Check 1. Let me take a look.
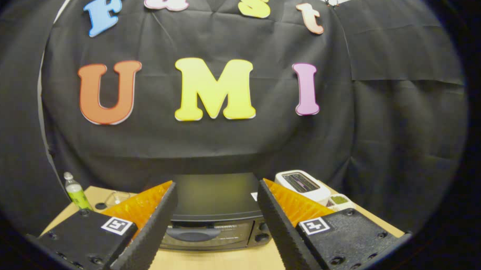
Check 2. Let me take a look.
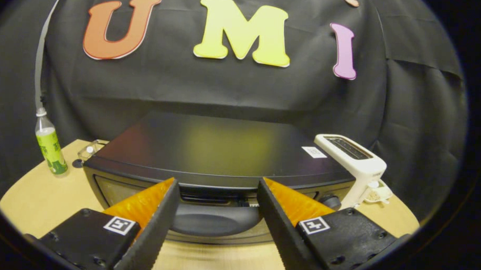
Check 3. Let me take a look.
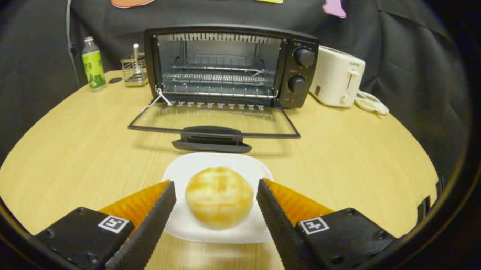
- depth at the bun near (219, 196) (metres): 0.16
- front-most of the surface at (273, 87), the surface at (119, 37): surface at (273, 87)
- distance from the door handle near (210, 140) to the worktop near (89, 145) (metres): 0.22
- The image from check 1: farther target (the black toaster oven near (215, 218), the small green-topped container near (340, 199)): small green-topped container
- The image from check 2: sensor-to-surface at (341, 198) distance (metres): 0.18
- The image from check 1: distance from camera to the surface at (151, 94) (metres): 0.60
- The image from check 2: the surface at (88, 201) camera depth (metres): 0.23
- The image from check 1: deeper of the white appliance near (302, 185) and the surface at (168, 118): surface at (168, 118)
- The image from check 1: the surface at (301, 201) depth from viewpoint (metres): 0.11
